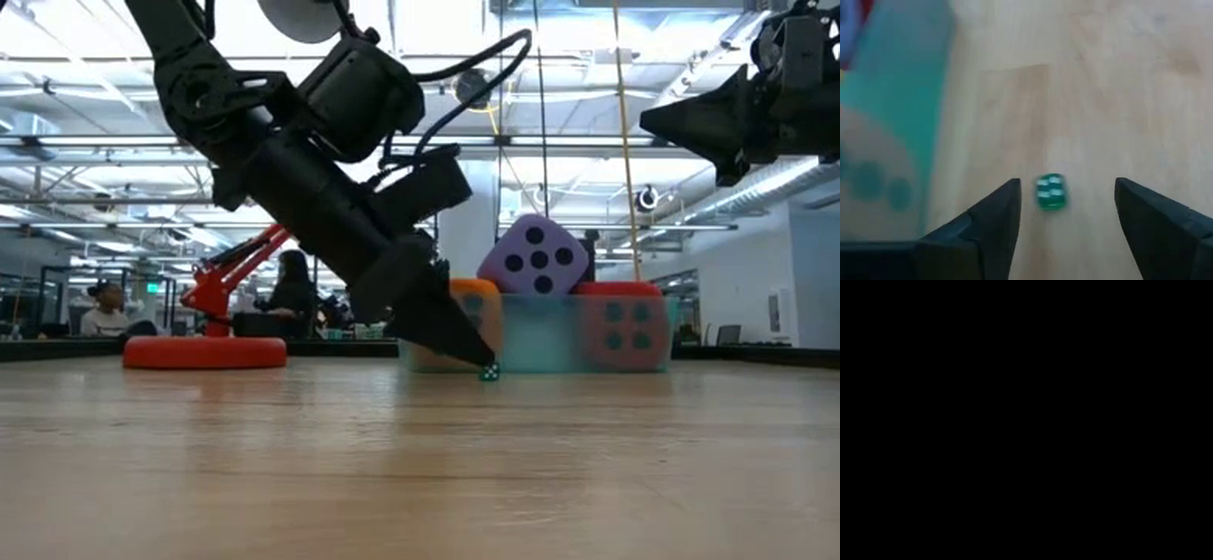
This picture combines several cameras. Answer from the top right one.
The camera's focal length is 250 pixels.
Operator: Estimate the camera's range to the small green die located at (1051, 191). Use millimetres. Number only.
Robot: 120
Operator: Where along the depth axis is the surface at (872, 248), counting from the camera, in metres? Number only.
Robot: 0.037
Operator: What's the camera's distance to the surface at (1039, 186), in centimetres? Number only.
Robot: 12.3
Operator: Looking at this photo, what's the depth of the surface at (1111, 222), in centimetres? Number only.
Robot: 10.9
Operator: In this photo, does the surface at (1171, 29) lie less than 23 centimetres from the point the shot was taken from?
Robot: yes
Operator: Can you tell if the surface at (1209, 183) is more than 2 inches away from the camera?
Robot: yes
